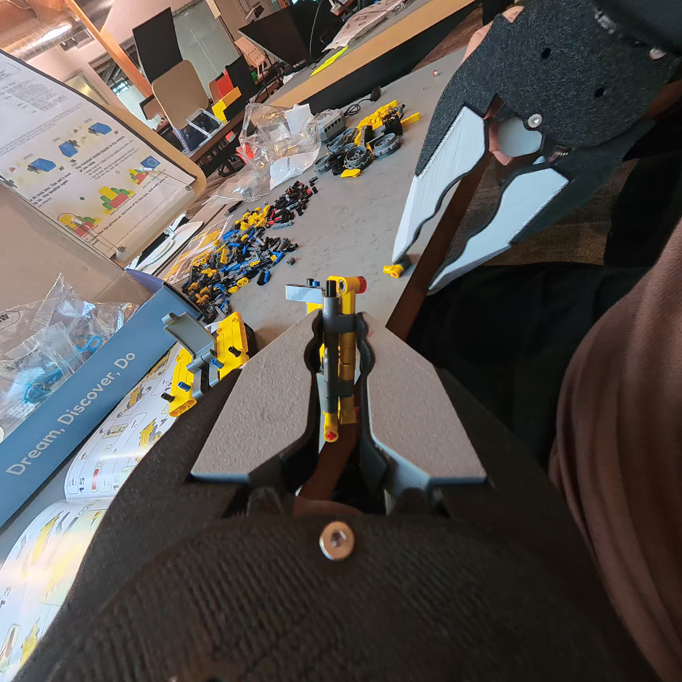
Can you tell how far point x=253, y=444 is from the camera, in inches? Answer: about 2.8 inches
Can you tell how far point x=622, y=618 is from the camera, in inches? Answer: about 4.6 inches
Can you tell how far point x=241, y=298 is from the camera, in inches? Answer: about 13.6 inches
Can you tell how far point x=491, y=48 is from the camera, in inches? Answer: about 5.5 inches
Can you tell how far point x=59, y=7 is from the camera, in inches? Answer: about 178.6 inches
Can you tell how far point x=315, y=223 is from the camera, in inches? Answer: about 14.7 inches
